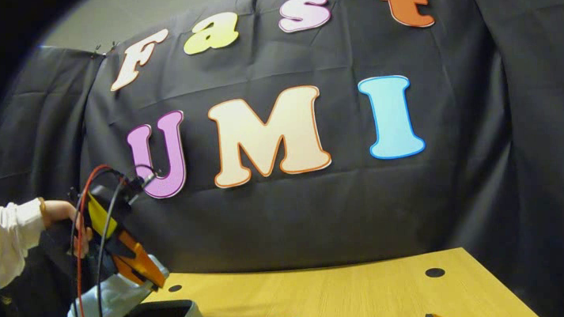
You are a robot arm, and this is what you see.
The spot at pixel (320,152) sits 30.6 in from the camera.
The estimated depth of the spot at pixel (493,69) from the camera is 27.8 in.
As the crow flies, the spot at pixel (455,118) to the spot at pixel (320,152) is 18.2 in.
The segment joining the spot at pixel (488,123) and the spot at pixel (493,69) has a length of 11.7 in.
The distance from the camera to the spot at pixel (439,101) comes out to 28.7 in.
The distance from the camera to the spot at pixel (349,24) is 33.4 in.
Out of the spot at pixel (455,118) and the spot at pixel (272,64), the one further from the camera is the spot at pixel (272,64).
